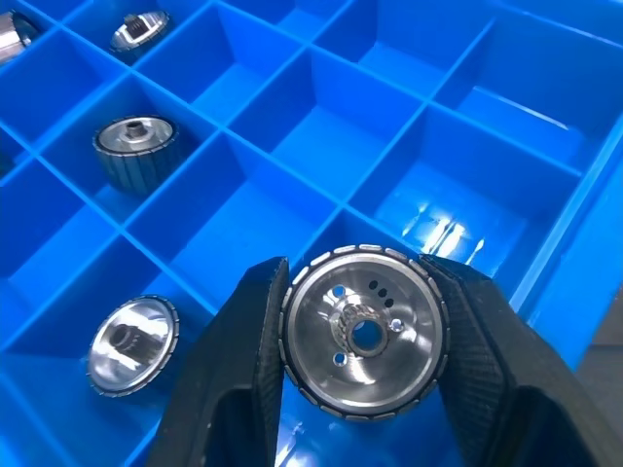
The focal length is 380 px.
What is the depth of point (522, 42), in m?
0.146
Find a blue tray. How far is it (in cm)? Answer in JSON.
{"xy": [449, 128], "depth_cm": 13.8}
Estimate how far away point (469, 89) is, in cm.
16.7
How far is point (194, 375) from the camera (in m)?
0.063
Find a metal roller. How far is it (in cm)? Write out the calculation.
Pixel: (357, 345)
Edge pixels: (364, 245), (364, 419)
Span in the image = 419 − 245 = 174 px
Physical span ≈ 3.9 cm
Depth = focal length × physical span ÷ span in the image = 380 × 3.9 ÷ 174 = 8.5 cm
